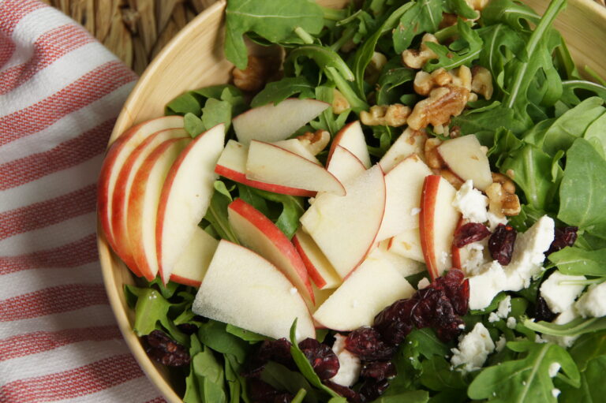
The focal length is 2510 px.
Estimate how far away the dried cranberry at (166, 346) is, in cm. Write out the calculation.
Edge pixels: (143, 336), (186, 365)
Actual size ≈ 2.2 cm
Size in the image = sqrt((186 - 143)^2 + (365 - 336)^2) = 52 px
Distance = focal length * actual size / size in the image = 2510 * 2.2 / 52 = 106.2 cm
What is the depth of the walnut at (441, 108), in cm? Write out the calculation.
Edge pixels: (409, 128), (467, 89)
Actual size ≈ 3.0 cm
Size in the image = sqrt((467 - 409)^2 + (128 - 89)^2) = 70 px
Distance = focal length * actual size / size in the image = 2510 * 3.0 / 70 = 107.6 cm
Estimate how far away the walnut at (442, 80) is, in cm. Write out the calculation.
Edge pixels: (413, 84), (472, 77)
Actual size ≈ 2.5 cm
Size in the image = sqrt((472 - 413)^2 + (84 - 77)^2) = 59 px
Distance = focal length * actual size / size in the image = 2510 * 2.5 / 59 = 106.4 cm
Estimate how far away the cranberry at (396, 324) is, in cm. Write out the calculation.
Edge pixels: (396, 301), (396, 345)
Actual size ≈ 1.9 cm
Size in the image = 345 - 301 = 44 px
Distance = focal length * actual size / size in the image = 2510 * 1.9 / 44 = 108.4 cm
